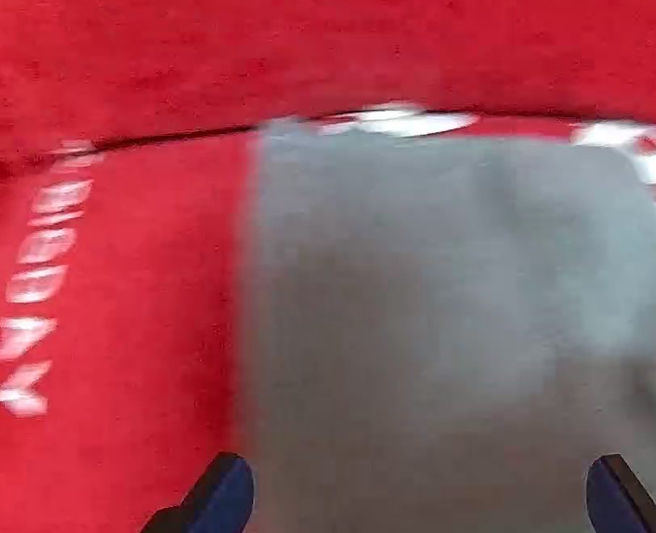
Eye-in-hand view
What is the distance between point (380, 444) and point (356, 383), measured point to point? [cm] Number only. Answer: 3.2
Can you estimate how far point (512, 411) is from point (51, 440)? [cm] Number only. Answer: 24.0
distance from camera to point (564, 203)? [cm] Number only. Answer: 28.5
